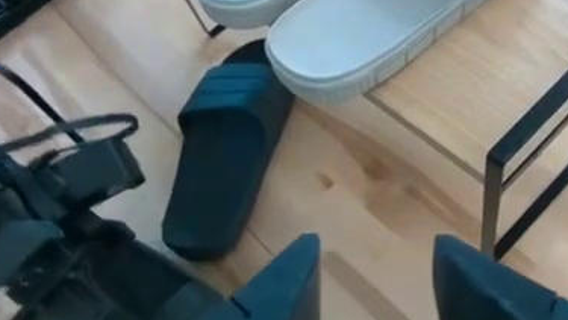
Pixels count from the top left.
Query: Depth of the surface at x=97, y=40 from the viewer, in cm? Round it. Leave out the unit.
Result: 67
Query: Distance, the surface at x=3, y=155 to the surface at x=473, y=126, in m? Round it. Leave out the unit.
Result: 0.29
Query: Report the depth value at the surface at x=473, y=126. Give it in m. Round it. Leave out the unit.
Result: 0.28
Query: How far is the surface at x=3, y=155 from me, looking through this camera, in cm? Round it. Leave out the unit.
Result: 34
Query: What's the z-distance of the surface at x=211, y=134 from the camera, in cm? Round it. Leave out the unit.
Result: 50
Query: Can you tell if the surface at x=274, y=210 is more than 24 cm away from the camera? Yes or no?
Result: yes
